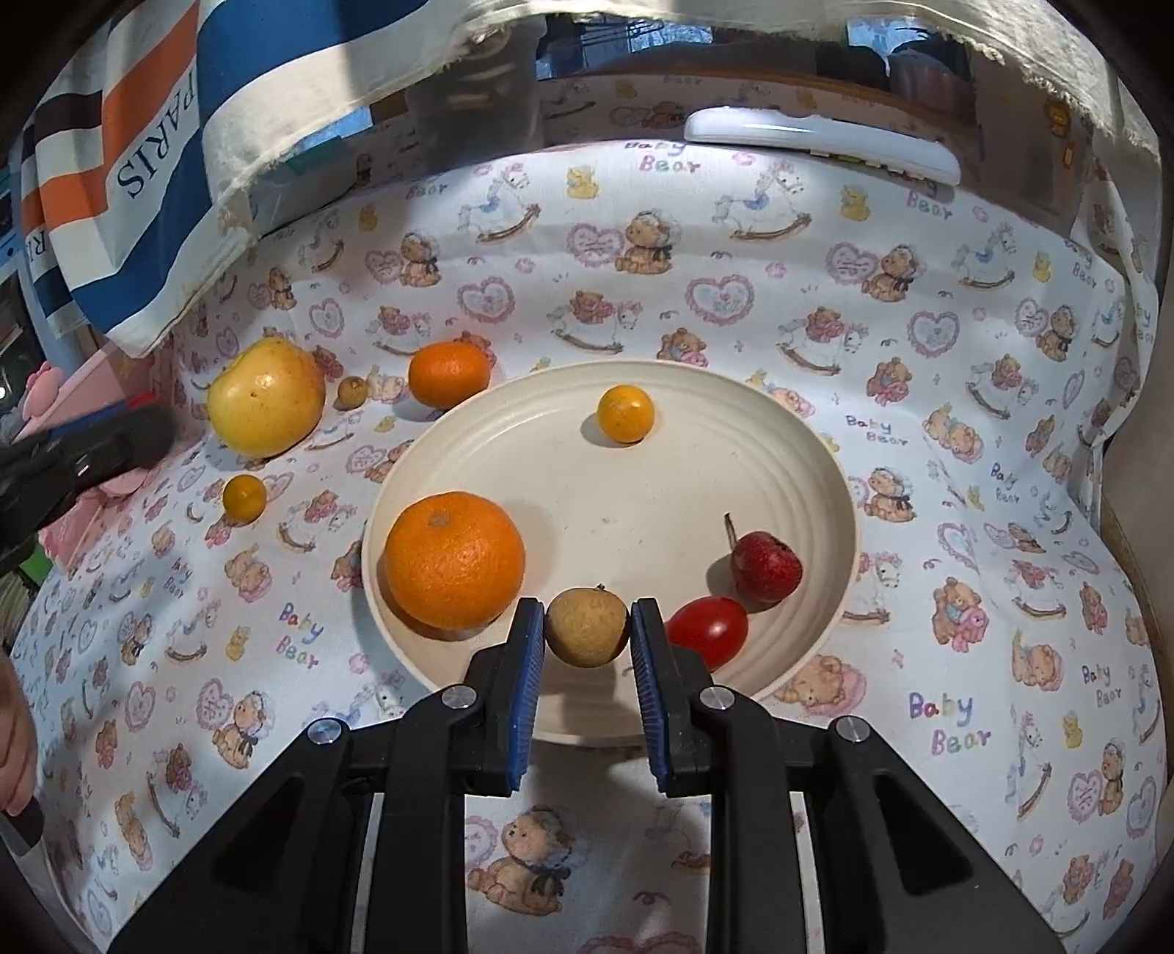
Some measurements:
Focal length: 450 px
Question: Which object, the big yellow apple at <266, 406> or the small yellow-orange fruit at <626, 413>, has the smaller real-world dimensions?
(a) the small yellow-orange fruit
(b) the big yellow apple
Answer: a

Question: If the robot picked up the big yellow apple at <266, 406>, would it need to carry it left or right to reach the large orange at <456, 560>?
(a) right
(b) left
Answer: a

Question: To be at the tiny brown fruit at <353, 391>, must the white remote at <822, 144> go farther from the camera or closer to it?
(a) closer
(b) farther
Answer: b

Question: Down or up: in the picture, where is the small yellow fruit at <244, 497> compared with the white remote at <822, 144>?
(a) down
(b) up
Answer: a

Question: Locate the large orange at <456, 560> first; is the little red stemmed fruit at <765, 567> on its left or right side in the image?
(a) left
(b) right
Answer: b

Question: is the white remote at <822, 144> down or up from the bear-print cloth at <954, 412> in the frame
(a) up
(b) down
Answer: a

